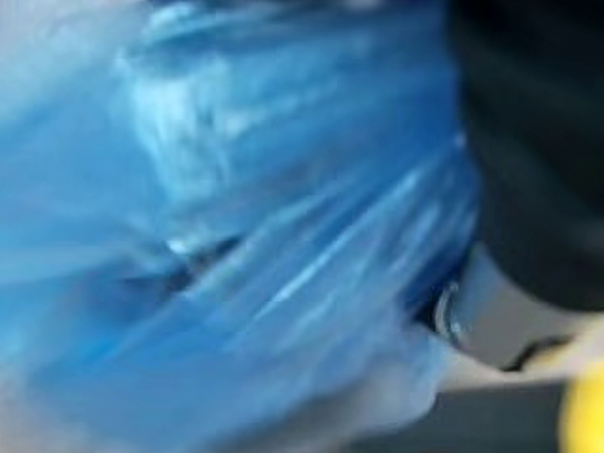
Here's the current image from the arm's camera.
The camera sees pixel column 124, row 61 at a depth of 9.8cm.
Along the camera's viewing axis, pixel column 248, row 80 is 8.8cm out.
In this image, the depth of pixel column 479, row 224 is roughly 8.2cm.
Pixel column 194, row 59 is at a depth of 9.2cm.
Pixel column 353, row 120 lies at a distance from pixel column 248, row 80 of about 1.6cm.
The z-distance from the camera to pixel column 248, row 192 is 9.2cm.
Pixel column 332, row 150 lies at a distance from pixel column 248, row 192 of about 1.4cm.
